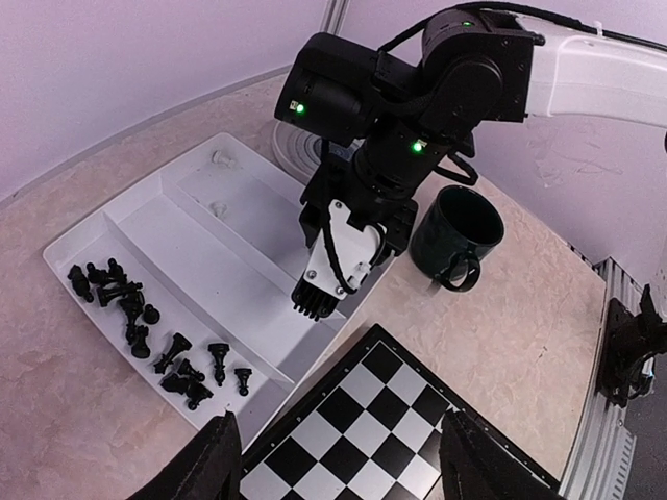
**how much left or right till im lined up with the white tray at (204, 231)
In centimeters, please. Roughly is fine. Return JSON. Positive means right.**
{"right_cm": -14}

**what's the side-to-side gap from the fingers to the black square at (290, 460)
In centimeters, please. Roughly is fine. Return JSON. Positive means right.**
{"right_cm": -4}

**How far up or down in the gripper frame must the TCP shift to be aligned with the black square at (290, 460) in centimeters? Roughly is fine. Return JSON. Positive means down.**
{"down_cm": 18}

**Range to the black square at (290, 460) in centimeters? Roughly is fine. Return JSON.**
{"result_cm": 26}

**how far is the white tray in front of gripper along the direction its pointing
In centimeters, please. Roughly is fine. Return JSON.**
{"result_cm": 29}

